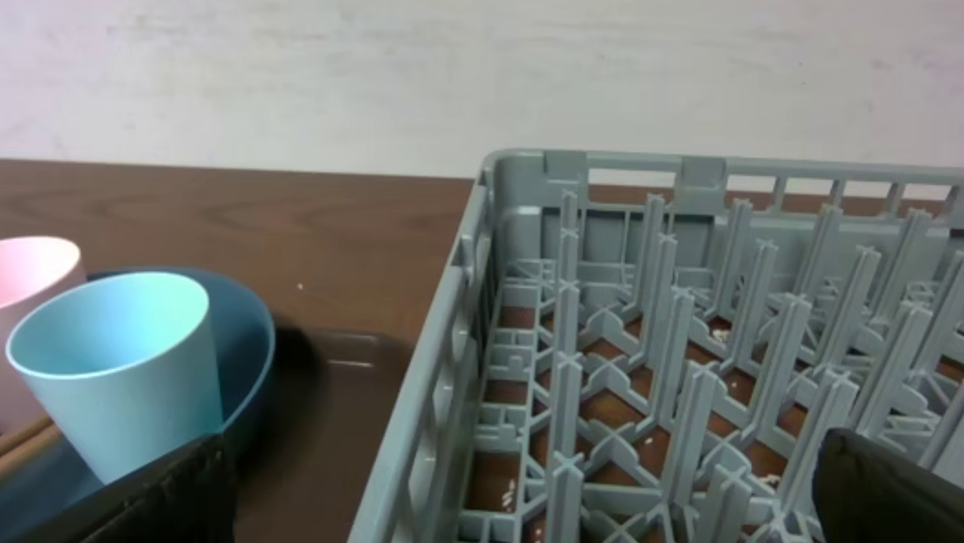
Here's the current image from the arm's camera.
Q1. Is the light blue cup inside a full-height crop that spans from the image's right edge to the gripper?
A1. no

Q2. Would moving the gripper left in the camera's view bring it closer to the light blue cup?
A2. yes

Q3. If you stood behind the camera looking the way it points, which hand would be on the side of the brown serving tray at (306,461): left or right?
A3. left

